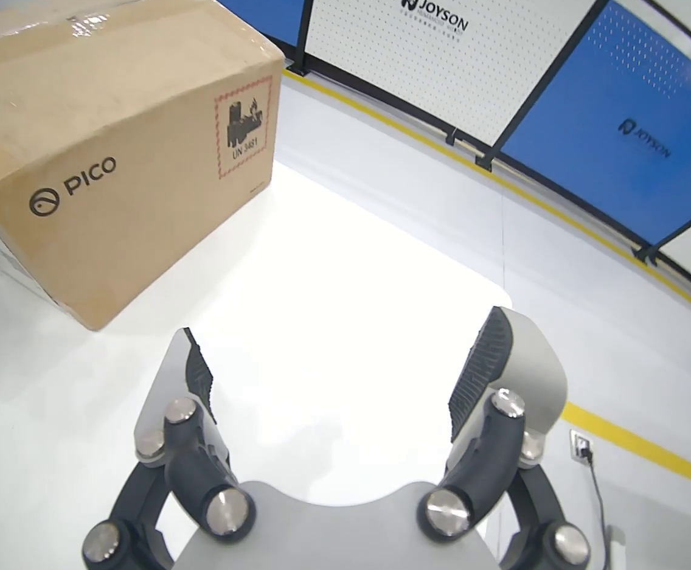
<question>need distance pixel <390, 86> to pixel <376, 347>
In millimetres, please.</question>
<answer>2234</answer>
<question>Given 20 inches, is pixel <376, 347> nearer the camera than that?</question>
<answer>yep</answer>
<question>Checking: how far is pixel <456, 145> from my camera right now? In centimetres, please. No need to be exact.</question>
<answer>213</answer>
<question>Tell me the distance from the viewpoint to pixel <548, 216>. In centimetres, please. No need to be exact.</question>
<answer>194</answer>
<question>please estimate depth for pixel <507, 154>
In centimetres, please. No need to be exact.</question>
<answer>208</answer>
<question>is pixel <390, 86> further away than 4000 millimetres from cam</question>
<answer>nope</answer>
